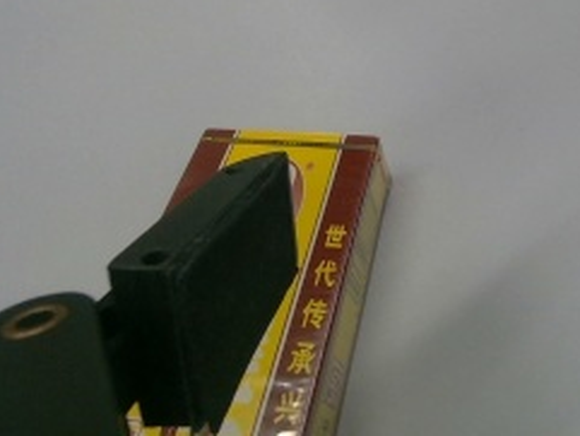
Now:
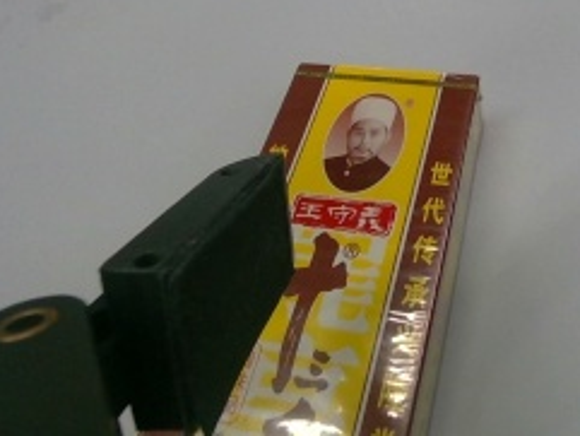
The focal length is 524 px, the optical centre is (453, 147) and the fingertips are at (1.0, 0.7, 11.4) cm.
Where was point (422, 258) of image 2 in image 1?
[311, 323]
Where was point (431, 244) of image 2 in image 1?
[321, 307]
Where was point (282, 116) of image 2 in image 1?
[184, 183]
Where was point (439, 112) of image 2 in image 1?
[337, 174]
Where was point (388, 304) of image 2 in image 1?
[274, 372]
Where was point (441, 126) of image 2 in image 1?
[339, 188]
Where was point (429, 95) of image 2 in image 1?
[329, 157]
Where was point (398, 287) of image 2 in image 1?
[285, 354]
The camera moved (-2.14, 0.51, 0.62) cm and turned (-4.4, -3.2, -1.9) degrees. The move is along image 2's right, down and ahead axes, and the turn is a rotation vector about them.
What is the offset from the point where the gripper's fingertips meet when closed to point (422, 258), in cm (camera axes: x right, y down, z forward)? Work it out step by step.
In image 1: (311, 323)
Lens distortion: small
With the camera's turn undone = (311, 323) rotated by (4.4, 3.2, 1.9) degrees = (340, 273)
Shift in x = 340 - 422 = -82 px
Pixels from centre = 340 - 453 = -113 px
Depth = (focal length × move right - pixels from centre × move ahead) / shift = (524 × (-2.14) - (-113) × 0.62) / (-82) = (-1121.36 - (-70.06)) / (-82) = -1051.3 / (-82) = 12.8 cm
Right of the camera = (x - centre x) × depth / focal length = (422 - 453) × 12.8 / 524 = -0.8 cm
Down from the camera = (y - centre y) × depth / focal length = (258 - 147) × 12.8 / 524 = 2.7 cm
Offset = (right, down, depth) - fingertips = (-0.8, 2.7, 12.8) - (1.0, 0.7, 11.4) = (-1.8, 2.0, 1.4) cm
Between the fingers? no
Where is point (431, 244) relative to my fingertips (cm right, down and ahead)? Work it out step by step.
In image 1: (321, 307)
Lens distortion: small
With the camera's turn undone = (321, 307) rotated by (4.4, 3.2, 1.9) degrees = (350, 258)
Shift in x = 350 - 431 = -81 px
Pixels from centre = 350 - 453 = -103 px
Depth = (focal length × move right - pixels from centre × move ahead) / shift = (524 × (-2.14) - (-103) × 0.62) / (-81) = (-1121.36 - (-63.86)) / (-81) = -1057.5 / (-81) = 13.1 cm
Right of the camera = (x - centre x) × depth / focal length = (431 - 453) × 13.1 / 524 = -0.5 cm
Down from the camera = (y - centre y) × depth / focal length = (244 - 147) × 13.1 / 524 = 2.4 cm
Offset = (right, down, depth) - fingertips = (-0.5, 2.4, 13.1) - (1.0, 0.7, 11.4) = (-1.5, 1.7, 1.7) cm
Between the fingers? no
